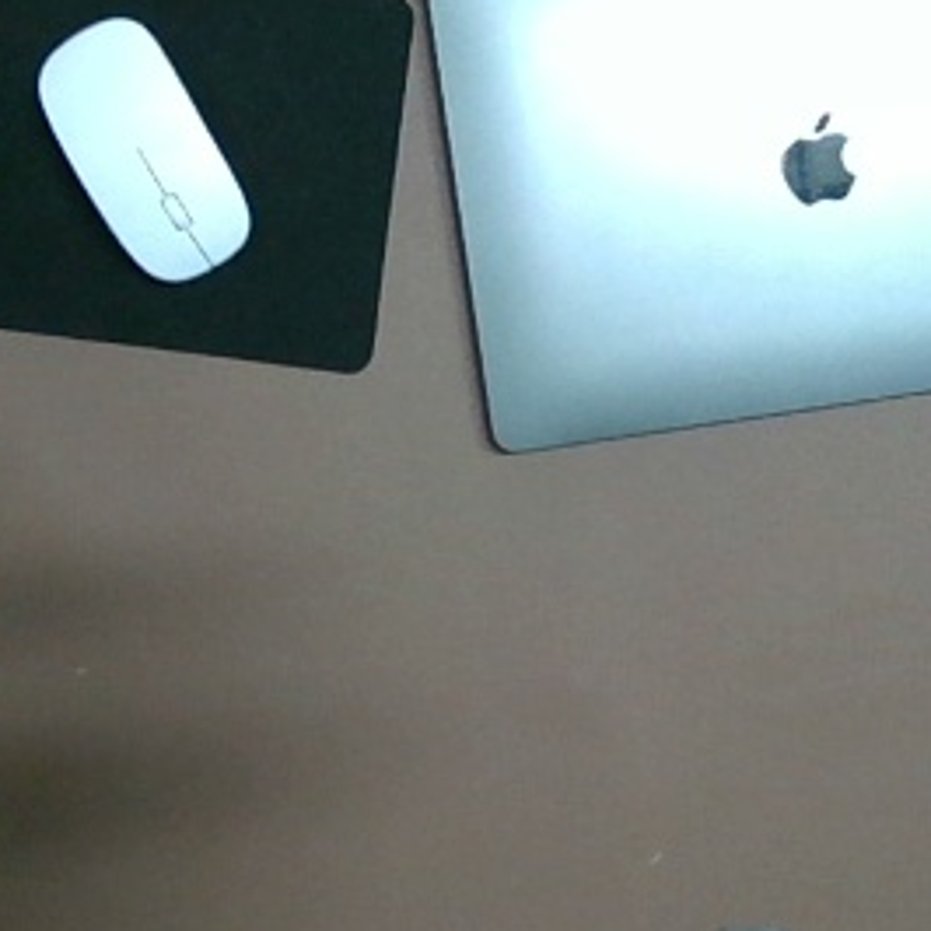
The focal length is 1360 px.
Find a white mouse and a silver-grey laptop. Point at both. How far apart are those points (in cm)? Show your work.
White mouse: at (138, 145), depth ~ 56.8 cm
Silver-grey laptop: at (824, 152), depth ~ 57.5 cm
Difference in the image plane ~ 29.0 cm
Depth difference = 57.5 - 56.8 = 0.7 cm
Total distance = sqrt(difference in the image plane**2 + depth difference**2) = sqrt(29.0**2 + 0.7**2) = 29.0 cm
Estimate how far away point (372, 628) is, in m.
0.62
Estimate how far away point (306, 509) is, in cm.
61.0
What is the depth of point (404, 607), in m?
0.61
